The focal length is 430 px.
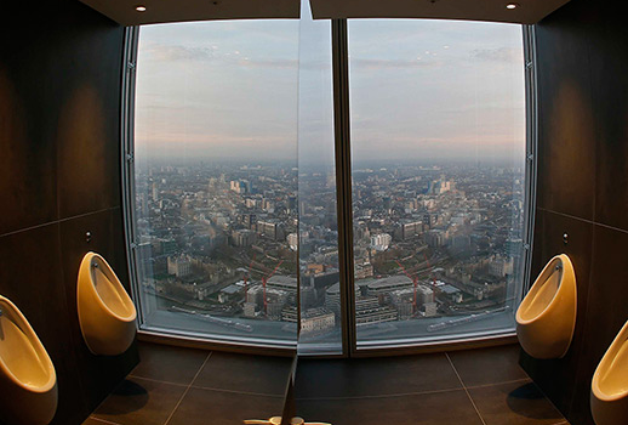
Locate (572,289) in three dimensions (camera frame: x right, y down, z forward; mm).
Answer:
(1331, 395, 2191)

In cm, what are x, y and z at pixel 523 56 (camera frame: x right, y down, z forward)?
(142, -106, 291)

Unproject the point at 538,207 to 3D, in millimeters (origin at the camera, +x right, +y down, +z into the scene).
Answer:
(1415, -34, 2689)

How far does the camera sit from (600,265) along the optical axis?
6.50 ft

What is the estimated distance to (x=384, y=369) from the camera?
9.14 feet

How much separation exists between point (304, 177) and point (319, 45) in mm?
1175

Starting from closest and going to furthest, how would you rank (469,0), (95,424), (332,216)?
(95,424)
(469,0)
(332,216)

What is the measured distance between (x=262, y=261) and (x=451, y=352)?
8.85ft

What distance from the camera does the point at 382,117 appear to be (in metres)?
3.00

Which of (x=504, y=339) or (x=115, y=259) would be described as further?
(x=504, y=339)

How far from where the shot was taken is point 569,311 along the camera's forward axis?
217 cm

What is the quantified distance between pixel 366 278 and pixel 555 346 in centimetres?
129

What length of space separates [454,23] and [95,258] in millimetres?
3169

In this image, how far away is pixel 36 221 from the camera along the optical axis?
0.86 feet

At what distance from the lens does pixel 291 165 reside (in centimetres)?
110

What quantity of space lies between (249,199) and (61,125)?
28 cm

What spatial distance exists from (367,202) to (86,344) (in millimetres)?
2807

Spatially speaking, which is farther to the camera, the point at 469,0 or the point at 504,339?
the point at 504,339

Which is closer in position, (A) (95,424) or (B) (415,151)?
(A) (95,424)

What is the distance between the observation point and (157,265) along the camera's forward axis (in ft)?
1.17

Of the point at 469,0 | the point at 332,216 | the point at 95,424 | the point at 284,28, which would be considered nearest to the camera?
the point at 95,424

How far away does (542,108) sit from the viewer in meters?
2.67

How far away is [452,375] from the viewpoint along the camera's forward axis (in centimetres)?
261
